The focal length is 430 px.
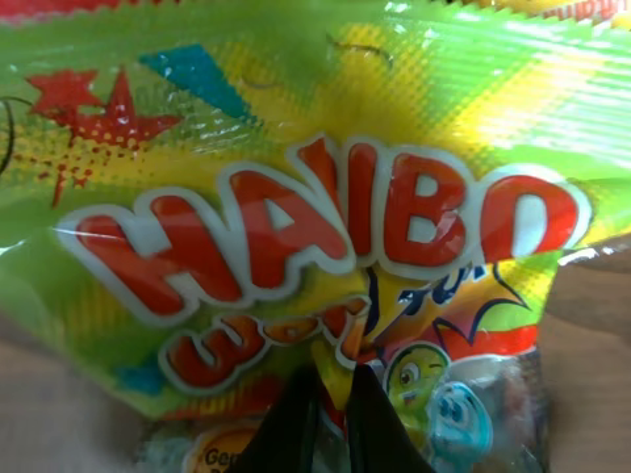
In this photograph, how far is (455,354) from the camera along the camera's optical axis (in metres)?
0.099

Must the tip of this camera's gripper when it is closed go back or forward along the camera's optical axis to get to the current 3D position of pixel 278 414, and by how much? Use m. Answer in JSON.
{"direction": "back", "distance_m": 0.025}

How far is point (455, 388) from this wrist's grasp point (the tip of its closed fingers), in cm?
3.2

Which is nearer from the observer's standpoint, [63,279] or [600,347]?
[63,279]

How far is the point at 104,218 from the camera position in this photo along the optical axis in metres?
0.086

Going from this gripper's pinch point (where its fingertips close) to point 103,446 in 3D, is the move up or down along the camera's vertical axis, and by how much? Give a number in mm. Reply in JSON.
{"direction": "down", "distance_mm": 20}

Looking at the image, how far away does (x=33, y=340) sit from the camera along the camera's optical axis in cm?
10.7

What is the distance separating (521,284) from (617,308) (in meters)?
0.052

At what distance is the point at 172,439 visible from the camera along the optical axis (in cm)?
9.6

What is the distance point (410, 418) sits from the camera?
96 millimetres

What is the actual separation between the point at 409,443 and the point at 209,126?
0.242 ft

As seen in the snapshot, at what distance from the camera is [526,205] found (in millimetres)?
99

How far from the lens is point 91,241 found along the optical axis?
0.086 metres

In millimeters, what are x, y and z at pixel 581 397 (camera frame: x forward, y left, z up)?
(129, -83, -50)

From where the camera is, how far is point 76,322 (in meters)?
0.089

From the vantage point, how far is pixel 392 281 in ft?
0.304

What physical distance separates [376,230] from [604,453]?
112 mm

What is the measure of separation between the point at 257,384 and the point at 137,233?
0.131 feet

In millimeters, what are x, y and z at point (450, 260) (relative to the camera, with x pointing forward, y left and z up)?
(95, -30, -5)

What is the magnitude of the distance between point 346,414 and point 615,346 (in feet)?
0.338

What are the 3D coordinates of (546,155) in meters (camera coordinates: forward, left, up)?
(0.102, -0.056, 0.020)

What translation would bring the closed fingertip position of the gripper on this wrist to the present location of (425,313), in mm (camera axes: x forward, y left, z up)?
(0, -23, 17)

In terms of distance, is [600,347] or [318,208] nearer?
[318,208]

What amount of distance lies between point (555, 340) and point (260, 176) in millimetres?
103

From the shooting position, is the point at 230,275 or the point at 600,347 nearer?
the point at 230,275
